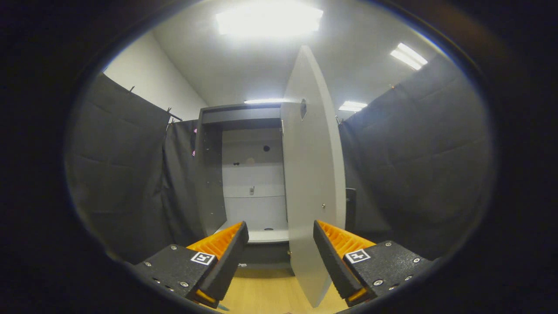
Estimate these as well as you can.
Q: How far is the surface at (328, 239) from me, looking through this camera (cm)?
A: 10.4 centimetres
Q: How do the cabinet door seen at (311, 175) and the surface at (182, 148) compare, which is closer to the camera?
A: the cabinet door seen at (311, 175)
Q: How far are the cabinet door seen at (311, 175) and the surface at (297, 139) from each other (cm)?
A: 12.6 centimetres
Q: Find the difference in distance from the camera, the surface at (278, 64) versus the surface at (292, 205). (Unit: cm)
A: 130.1 centimetres
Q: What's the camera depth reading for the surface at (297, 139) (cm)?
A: 33.1 centimetres
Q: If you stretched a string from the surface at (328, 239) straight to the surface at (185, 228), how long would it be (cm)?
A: 123.7 centimetres
